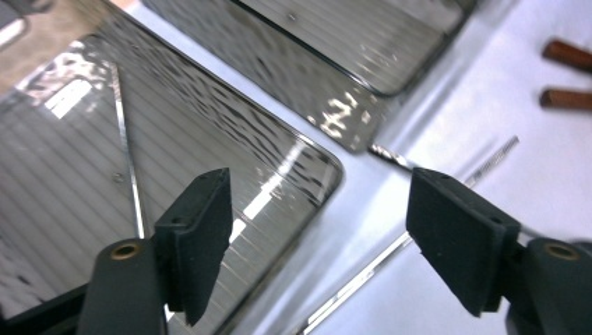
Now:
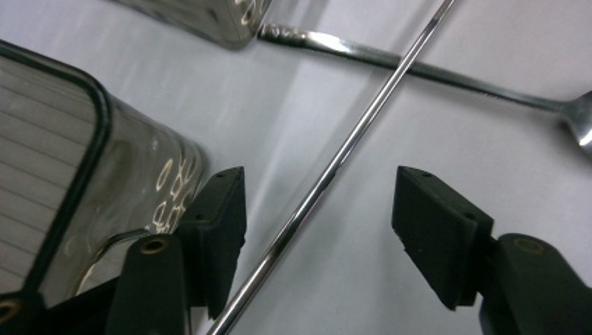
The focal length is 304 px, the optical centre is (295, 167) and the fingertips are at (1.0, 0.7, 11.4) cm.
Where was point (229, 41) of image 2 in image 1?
[351, 148]
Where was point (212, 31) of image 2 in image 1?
[342, 139]
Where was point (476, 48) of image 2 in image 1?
[503, 194]
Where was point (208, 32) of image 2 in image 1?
[340, 140]
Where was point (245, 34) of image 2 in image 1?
[362, 145]
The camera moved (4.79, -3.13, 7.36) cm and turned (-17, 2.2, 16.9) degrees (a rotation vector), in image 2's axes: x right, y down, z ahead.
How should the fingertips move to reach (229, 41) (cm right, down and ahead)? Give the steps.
In image 1: (351, 148)
Lens distortion: small
Without the rotation = (351, 148) rotated by (17, -2.2, -16.9) degrees = (320, 39)
Parallax in x = 320 − 229 = 91 px
Pixels from centre = 320 − 295 = 25 px
Depth = (focal length × move right − pixels from centre × move ahead) / parallax = (304 × 4.79 − 25 × 7.36) / 91 = (1456.16 − 184) / 91 = 1272.16 / 91 = 14.0 cm
Right of the camera = (x − centre x) × depth / focal length = (229 − 295) × 14.0 / 304 = -3.0 cm
Down from the camera = (y − centre y) × depth / focal length = (41 − 167) × 14.0 / 304 = -5.8 cm
From the fingertips = (right, down, depth) − fingertips = (-3.0, -5.8, 14.0) − (1.0, 0.7, 11.4) = (-4.0, -6.5, 2.6) cm
Between the fingers? no
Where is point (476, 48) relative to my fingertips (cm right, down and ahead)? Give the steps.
In image 1: (503, 194)
Lens distortion: small
Without the rotation = (503, 194) rotated by (17, -2.2, -16.9) degrees = (481, 42)
Parallax in y = 42 − 48 = -6 px, too small to triangulate
Depth ≈ 13.8 cm
Right of the camera = (x − centre x) × depth / focal length = (476 − 295) × 13.8 / 304 = 8.2 cm
Down from the camera = (y − centre y) × depth / focal length = (48 − 167) × 13.8 / 304 = -5.4 cm
From the fingertips = (right, down, depth) − fingertips = (8.2, -5.4, 13.8) − (1.0, 0.7, 11.4) = (7.2, -6.1, 2.4) cm
Between the fingers? no
